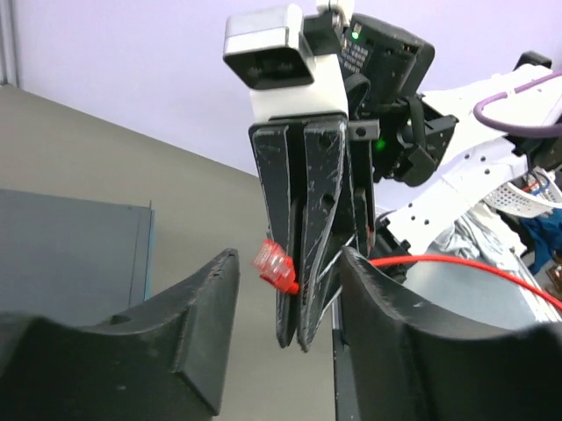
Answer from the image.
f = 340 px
The distance between the lens and the plug near (273, 268) is 16.3 cm.
The spot at pixel (294, 299) appears at a camera distance of 18.6 cm.
The actual distance between the spot at pixel (225, 96) and the plug near (273, 268) is close to 60.6 cm.
The depth of the spot at pixel (164, 188) is 62.5 cm.
distance from the spot at pixel (164, 188) to the spot at pixel (43, 224) is roughly 22.5 cm
The spot at pixel (345, 201) appears at a camera distance of 21.1 cm.
